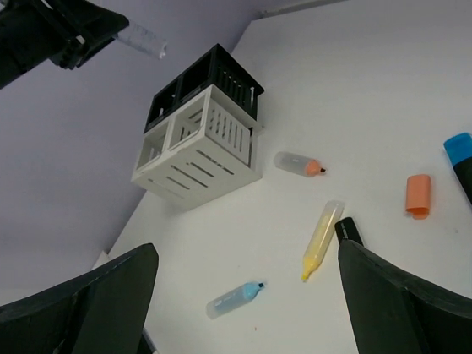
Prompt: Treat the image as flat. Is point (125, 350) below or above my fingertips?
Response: Below

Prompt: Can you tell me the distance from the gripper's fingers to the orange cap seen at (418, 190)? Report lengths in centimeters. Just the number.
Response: 25.6

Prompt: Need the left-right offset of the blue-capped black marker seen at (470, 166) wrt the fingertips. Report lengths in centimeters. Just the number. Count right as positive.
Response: 20.8

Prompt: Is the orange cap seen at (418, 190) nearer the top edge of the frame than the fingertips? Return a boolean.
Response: True

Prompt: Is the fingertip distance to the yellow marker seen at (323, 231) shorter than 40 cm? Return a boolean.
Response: True

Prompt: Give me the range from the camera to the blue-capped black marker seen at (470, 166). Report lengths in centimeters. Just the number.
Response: 31.6

